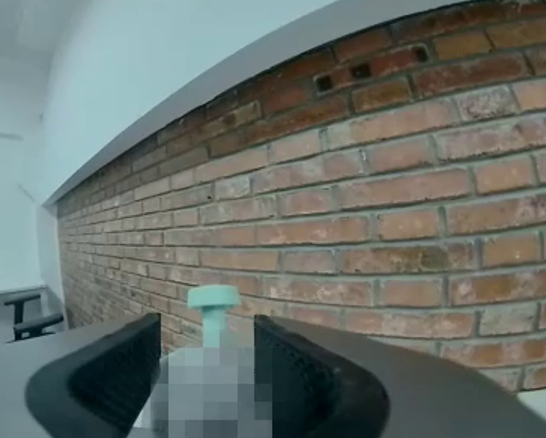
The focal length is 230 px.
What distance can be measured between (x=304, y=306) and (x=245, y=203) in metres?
0.264

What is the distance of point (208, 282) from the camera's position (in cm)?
60.3

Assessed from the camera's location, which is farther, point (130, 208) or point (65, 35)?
point (65, 35)

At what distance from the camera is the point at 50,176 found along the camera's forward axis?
107.3cm

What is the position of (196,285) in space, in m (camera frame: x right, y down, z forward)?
(-0.217, 0.198, 0.625)

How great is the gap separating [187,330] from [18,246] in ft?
6.439

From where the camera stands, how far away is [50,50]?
126.1 centimetres

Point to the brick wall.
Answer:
[453,178]

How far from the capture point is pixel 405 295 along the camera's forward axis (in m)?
0.396

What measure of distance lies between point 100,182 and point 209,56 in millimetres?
958

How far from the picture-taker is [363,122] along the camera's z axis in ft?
1.369

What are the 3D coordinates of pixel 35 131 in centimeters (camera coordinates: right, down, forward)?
(-224.8, -87.2, 132.8)

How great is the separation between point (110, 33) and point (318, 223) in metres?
1.096

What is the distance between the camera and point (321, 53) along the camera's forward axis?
43.4 cm

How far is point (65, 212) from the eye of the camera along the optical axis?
1312 mm

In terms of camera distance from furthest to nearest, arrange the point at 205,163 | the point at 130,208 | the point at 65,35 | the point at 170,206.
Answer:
1. the point at 65,35
2. the point at 130,208
3. the point at 170,206
4. the point at 205,163

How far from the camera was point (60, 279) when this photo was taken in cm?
148.8

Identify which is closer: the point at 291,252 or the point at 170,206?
the point at 291,252
